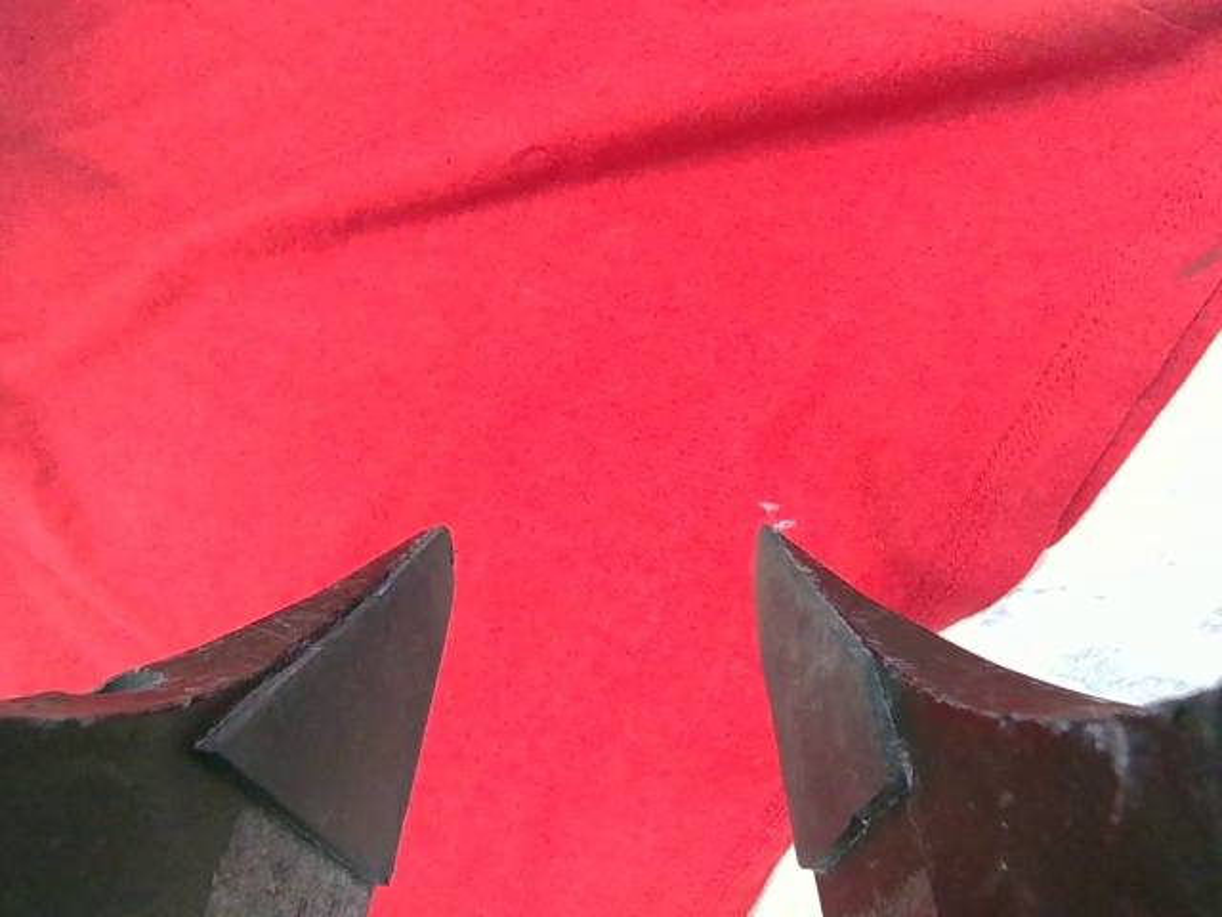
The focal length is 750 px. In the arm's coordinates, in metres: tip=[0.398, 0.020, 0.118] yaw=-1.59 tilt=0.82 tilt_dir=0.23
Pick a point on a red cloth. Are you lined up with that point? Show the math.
Red cloth: at (575, 285)
Going straight down, the gripper lands at: (694, 484)
Gap right in the image: about -0.040 m
Gap up in the image: about 0.065 m
Image right, in the arm's axes = (cos(yaw), sin(yaw)) = (cos(-1.59), sin(-1.59)) = (-0.019, -1.000)
Image up, in the arm's axes = (-sin(yaw), cos(yaw)) = (1.000, -0.019)
Move = gap right * image right + gap up * image up = -0.040 * (-0.019, -1.000) + 0.065 * (1.000, -0.019) = (0.066, 0.039) m
New position = tip + move = (0.398, 0.020) + (0.066, 0.039) = (0.464, 0.059) m
Distance to move = sqrt(0.066^2 + 0.039^2) = 0.077 m
Lined up (within 0.02 m)? 0.077 >= 0.02, so no
